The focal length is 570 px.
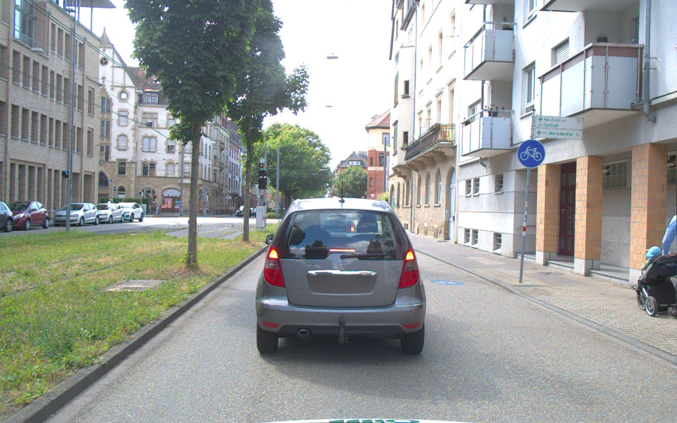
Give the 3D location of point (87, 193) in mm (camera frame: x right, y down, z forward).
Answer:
(-22164, -1193, 49112)

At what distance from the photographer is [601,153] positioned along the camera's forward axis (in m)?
13.6

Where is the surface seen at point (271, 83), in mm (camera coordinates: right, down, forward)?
(-2507, -4119, 19726)

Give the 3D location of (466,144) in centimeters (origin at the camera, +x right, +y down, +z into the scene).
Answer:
(459, -226, 2130)

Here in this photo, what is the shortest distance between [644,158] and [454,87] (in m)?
17.2

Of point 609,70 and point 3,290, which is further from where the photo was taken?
point 609,70

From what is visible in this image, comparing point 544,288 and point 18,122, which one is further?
point 18,122

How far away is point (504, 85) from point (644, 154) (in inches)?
435

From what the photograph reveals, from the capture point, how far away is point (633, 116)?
12.0 metres

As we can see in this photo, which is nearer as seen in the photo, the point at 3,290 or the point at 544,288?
the point at 3,290

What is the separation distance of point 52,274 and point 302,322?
27.1 feet

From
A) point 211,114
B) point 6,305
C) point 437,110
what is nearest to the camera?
point 6,305

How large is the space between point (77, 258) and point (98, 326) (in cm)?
1000

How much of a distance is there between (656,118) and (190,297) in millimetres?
9249

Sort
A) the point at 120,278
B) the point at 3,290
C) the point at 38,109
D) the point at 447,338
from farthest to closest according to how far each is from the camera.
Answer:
the point at 38,109
the point at 120,278
the point at 3,290
the point at 447,338

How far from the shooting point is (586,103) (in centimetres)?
1180

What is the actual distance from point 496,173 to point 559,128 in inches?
353

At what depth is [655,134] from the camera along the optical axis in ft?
36.7

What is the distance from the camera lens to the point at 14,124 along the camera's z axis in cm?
3664

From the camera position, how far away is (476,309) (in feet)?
29.6

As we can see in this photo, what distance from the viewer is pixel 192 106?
36.9ft

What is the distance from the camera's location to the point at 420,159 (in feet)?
110

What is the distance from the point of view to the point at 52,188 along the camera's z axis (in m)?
41.7
